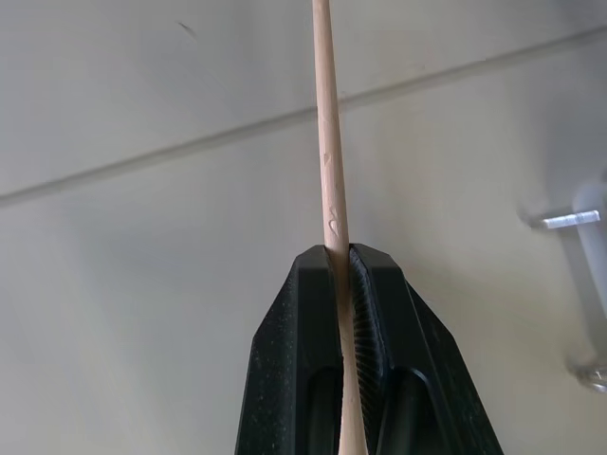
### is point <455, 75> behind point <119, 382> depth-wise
yes

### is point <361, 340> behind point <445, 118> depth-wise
no

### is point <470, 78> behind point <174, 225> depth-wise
yes

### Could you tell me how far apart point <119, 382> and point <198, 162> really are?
6.9cm

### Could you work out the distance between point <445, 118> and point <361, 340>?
9.6cm

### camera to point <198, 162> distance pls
12.1cm

